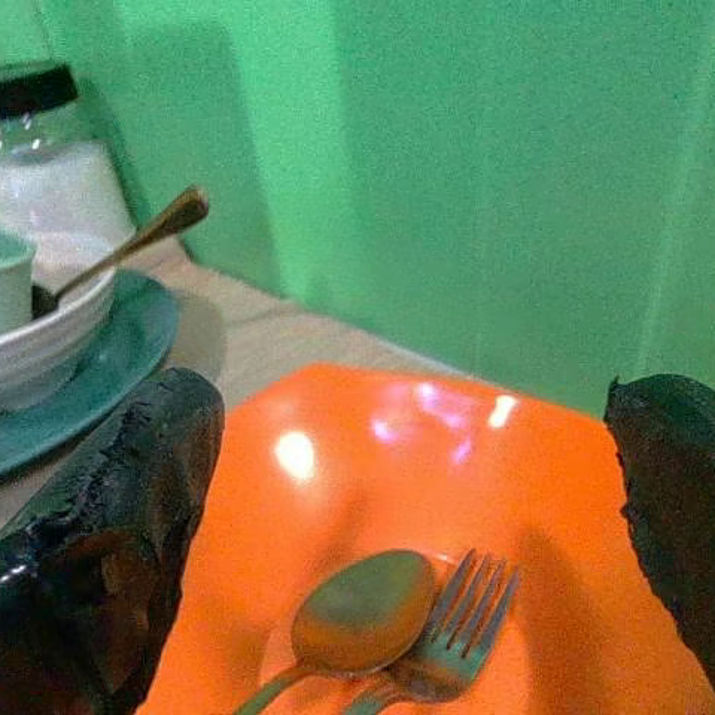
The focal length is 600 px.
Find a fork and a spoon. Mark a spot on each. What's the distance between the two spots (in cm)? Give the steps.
Fork: pixel (440, 666), depth ≈ 18.0 cm
Spoon: pixel (364, 617), depth ≈ 19.0 cm
Difference in the image plane ≈ 2.5 cm
Depth difference = 19.0 - 18.0 = 1.0 cm
Distance = √(difference in the image plane² + depth difference²) = √(2.5² + 1.0²) = 2.7 cm
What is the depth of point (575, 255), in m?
0.232
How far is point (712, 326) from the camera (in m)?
0.208
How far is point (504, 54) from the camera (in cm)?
21.5
